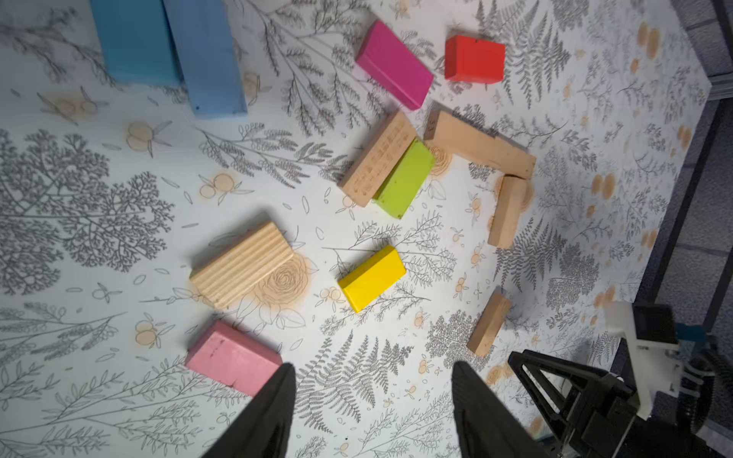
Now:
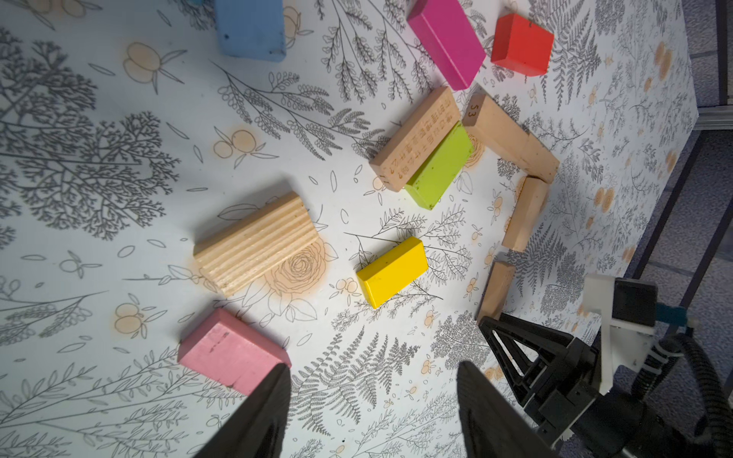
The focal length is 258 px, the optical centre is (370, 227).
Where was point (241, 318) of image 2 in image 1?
[237, 327]
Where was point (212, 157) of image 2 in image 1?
[199, 198]
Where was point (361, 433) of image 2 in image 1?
[363, 431]
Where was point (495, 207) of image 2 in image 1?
[474, 208]
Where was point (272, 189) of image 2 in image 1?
[251, 217]
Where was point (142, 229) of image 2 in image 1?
[150, 261]
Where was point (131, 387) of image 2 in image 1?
[152, 389]
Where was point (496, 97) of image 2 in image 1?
[457, 109]
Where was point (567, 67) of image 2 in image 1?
[532, 68]
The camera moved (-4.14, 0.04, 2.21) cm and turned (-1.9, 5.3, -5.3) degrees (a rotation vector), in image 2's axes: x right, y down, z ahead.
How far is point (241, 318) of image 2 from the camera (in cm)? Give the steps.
Match in image 1: (237, 327)
Lens distortion: small
Corrected for the turn = (237, 327) rotated by (1.9, -5.3, 5.3) degrees = (198, 308)
Shift in x = 198 - 241 = -43 px
Pixels from centre = 198 - 370 = -172 px
Depth = (focal length · move right - pixels from centre · move ahead) / shift = (258 · (-4.14) - (-172) · 2.21) / (-43) = (-1068.12 - (-380.12)) / (-43) = -688 / (-43) = 16.0 cm
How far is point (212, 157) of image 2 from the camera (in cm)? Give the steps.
Match in image 1: (199, 198)
Lens distortion: small
Corrected for the turn = (199, 198) rotated by (1.9, -5.3, 5.3) degrees = (165, 169)
Shift in x = 165 - 212 = -47 px
Pixels from centre = 165 - 370 = -205 px
Depth = (focal length · move right - pixels from centre · move ahead) / shift = (258 · (-4.14) - (-205) · 2.21) / (-47) = (-1068.12 - (-453.05)) / (-47) = -615.07 / (-47) = 13.1 cm
